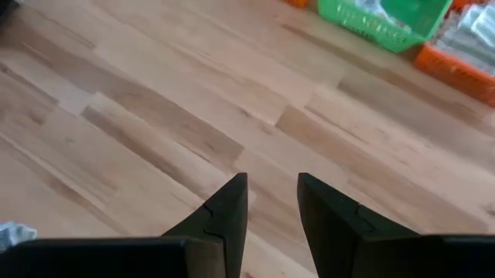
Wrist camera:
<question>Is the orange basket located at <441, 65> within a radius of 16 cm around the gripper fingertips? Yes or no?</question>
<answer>no</answer>
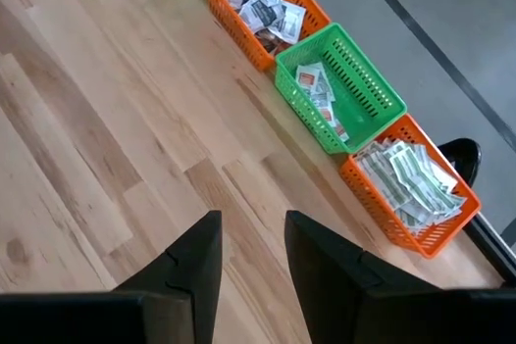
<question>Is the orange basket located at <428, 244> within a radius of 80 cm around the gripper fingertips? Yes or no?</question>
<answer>yes</answer>
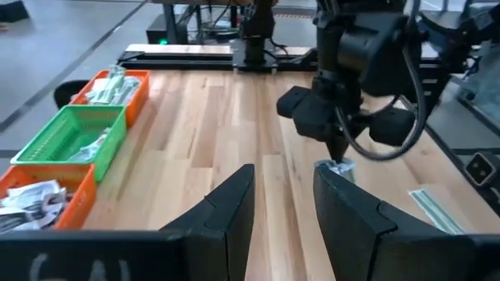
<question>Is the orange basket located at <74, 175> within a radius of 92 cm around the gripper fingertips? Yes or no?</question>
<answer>yes</answer>
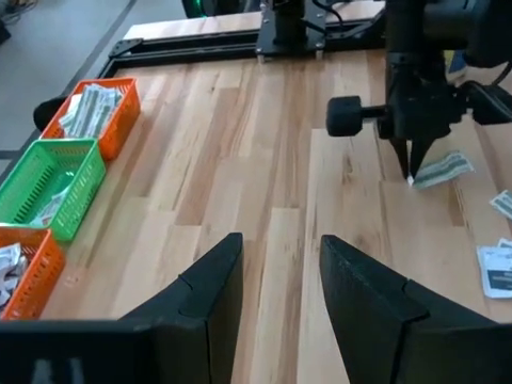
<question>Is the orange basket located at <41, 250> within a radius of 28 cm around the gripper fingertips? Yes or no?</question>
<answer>no</answer>
